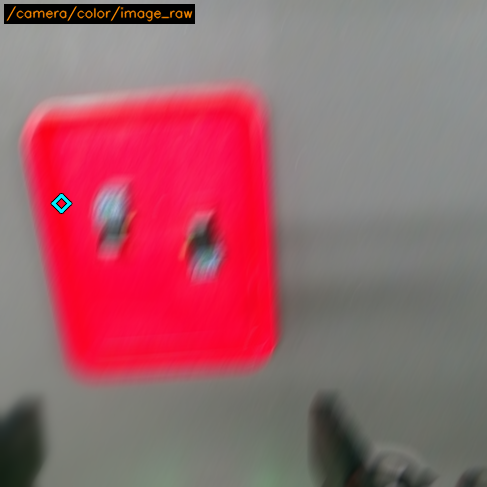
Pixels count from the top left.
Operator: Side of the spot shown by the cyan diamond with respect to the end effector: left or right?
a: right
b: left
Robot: b
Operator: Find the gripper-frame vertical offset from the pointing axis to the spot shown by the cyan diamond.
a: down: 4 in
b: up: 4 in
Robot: b
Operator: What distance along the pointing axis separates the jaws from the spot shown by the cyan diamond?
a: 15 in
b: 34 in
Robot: a
